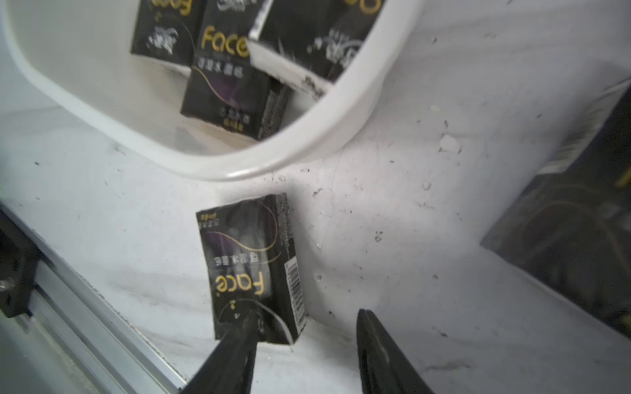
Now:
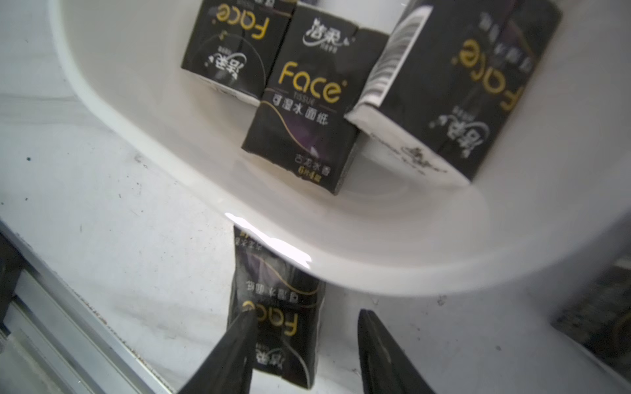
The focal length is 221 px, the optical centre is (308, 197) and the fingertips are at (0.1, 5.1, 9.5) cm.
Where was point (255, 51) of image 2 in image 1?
[183, 24]
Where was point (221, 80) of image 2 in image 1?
[160, 56]
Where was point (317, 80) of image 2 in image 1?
[231, 37]
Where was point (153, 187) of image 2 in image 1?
[130, 170]
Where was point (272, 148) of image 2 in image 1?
[202, 108]
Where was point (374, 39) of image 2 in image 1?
out of view
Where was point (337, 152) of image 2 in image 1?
[254, 100]
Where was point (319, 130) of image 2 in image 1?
[237, 83]
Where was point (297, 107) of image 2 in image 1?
[217, 65]
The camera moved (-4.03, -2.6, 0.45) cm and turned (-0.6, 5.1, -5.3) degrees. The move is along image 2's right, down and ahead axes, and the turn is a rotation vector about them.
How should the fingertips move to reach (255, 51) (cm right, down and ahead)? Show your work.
In image 1: (183, 24)
Lens distortion: small
With the camera's turn undone = (183, 24) rotated by (0.6, -5.1, 5.3) degrees = (173, -2)
Parallax in x = 173 - 255 = -82 px
Pixels from centre = 173 - 308 = -135 px
Depth = (focal length · move right - pixels from centre · move ahead) / parallax = (221 · (-4.03) - (-135) · 0.45) / (-82) = (-890.63 - (-60.75)) / (-82) = -829.88 / (-82) = 10.1 cm
Right of the camera ≈ -2.4 cm
Down from the camera ≈ -6.2 cm
Offset = (right, down, depth) - fingertips = (-2.4, -6.2, 10.1) - (0.1, 5.1, 9.5) = (-2.5, -11.3, 0.6) cm
Between the fingers? no
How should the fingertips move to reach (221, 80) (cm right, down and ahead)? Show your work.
In image 1: (160, 56)
Lens distortion: small
With the camera's turn undone = (160, 56) rotated by (0.6, -5.1, 5.3) degrees = (144, 28)
Parallax in x = 144 - 221 = -77 px
Pixels from centre = 144 - 308 = -164 px
Depth = (focal length · move right - pixels from centre · move ahead) / parallax = (221 · (-4.03) - (-164) · 0.45) / (-77) = (-890.63 - (-73.8)) / (-77) = -816.83 / (-77) = 10.6 cm
Right of the camera ≈ -4.2 cm
Down from the camera ≈ -5.2 cm
Offset = (right, down, depth) - fingertips = (-4.2, -5.2, 10.6) - (0.1, 5.1, 9.5) = (-4.3, -10.3, 1.1) cm
Between the fingers? no
